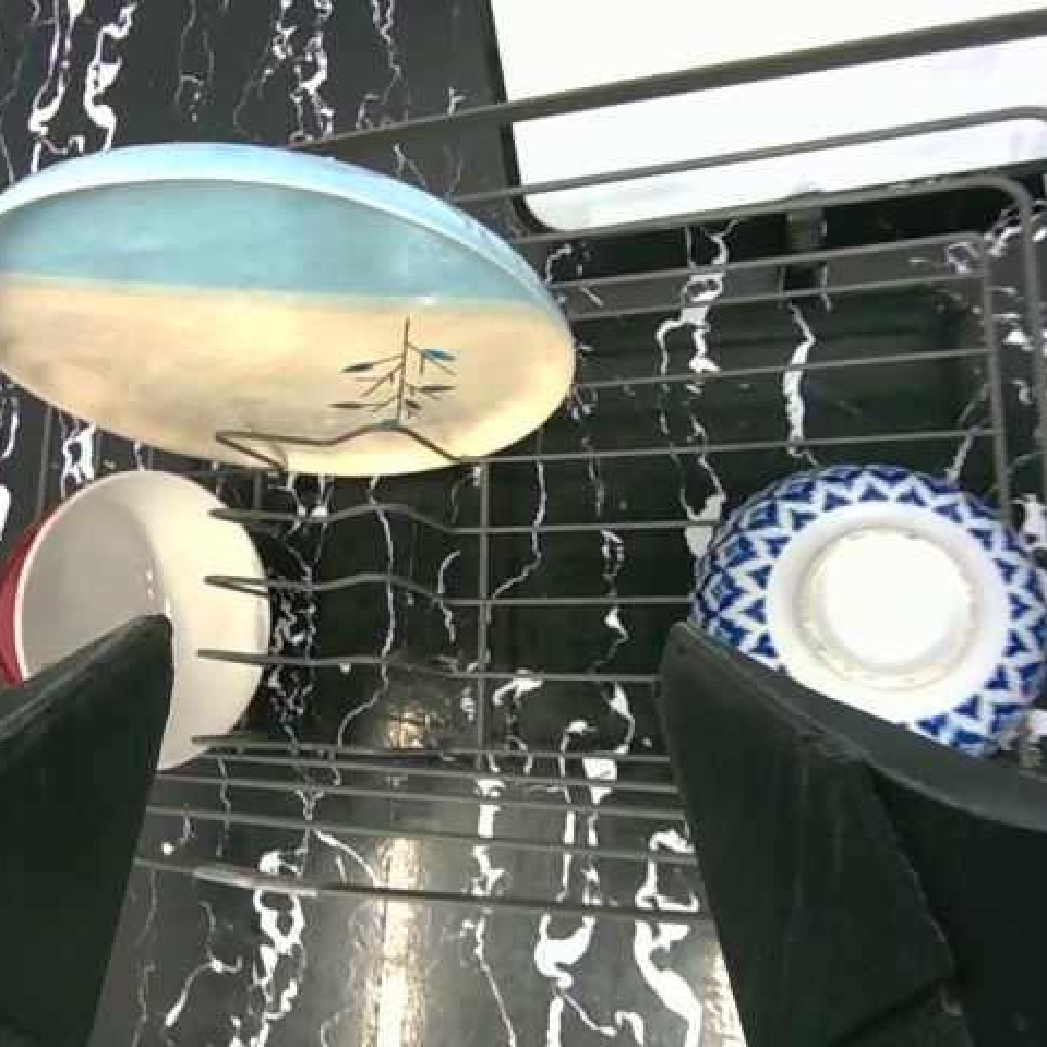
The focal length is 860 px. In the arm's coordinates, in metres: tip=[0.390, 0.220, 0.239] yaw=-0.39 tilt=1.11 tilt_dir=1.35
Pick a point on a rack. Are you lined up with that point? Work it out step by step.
Rack: at (583, 755)
Going straight down, the gripper lands at: (595, 684)
Gap right in the picture: about -0.007 m
Gap up in the picture: about -0.029 m
Picture right, in the arm's axes = (cos(yaw), sin(yaw)) = (cos(-0.39), sin(-0.39)) = (0.925, -0.380)
Picture up, in the arm's axes = (-sin(yaw), cos(yaw)) = (0.380, 0.925)
Move = gap right * picture right + gap up * picture up = -0.007 * (0.925, -0.380) + (-0.029) * (0.380, 0.925) = (-0.017, -0.024) m
Target = tip + move = (0.390, 0.220) + (-0.017, -0.024) = (0.373, 0.196) m
Distance to move = sqrt((-0.017)^2 + (-0.024)^2) = 0.029 m
Lined up (within 0.02 m)? 0.029 >= 0.02, so no
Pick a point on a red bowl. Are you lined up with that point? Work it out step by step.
Red bowl: at (127, 592)
Going straight down, the gripper lands at: (595, 684)
Gap right in the picture: about -0.177 m
Gap up in the picture: about 0.039 m
Picture right, in the arm's axes = (cos(yaw), sin(yaw)) = (cos(-0.39), sin(-0.39)) = (0.925, -0.380)
Picture up, in the arm's axes = (-sin(yaw), cos(yaw)) = (0.380, 0.925)
Move = gap right * picture right + gap up * picture up = -0.177 * (0.925, -0.380) + 0.039 * (0.380, 0.925) = (-0.149, 0.103) m
Target = tip + move = (0.390, 0.220) + (-0.149, 0.103) = (0.241, 0.323) m
Distance to move = sqrt((-0.149)^2 + 0.103^2) = 0.181 m
Lined up (within 0.02 m)? 0.181 >= 0.02, so no
